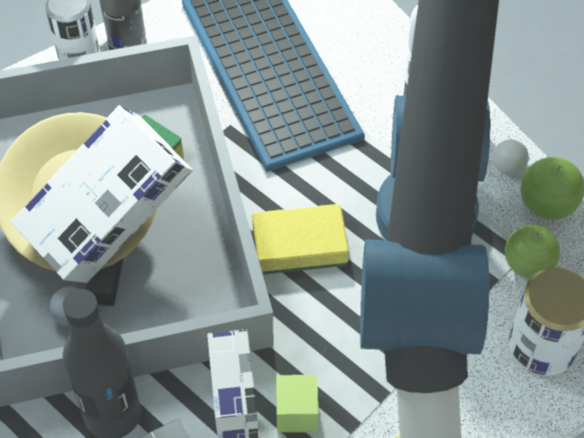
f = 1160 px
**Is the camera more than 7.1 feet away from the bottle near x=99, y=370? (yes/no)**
no

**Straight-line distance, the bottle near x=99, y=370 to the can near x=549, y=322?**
1.5 feet

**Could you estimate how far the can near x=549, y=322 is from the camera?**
3.8 feet

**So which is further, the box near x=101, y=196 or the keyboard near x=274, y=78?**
the keyboard

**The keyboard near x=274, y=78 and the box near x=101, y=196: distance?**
1.1 feet

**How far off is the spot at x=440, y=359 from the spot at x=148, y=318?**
1.5 feet

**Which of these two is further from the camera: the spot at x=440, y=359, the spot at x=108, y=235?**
the spot at x=108, y=235

